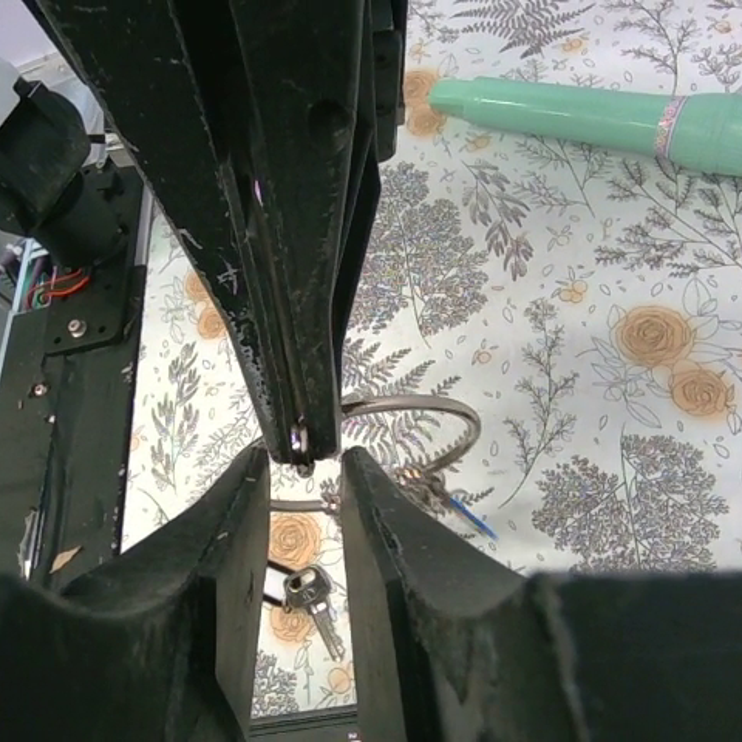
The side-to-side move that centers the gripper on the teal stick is 201 mm right.
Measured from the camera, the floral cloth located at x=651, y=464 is 343 mm away.
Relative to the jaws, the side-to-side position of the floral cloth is 178 mm right.
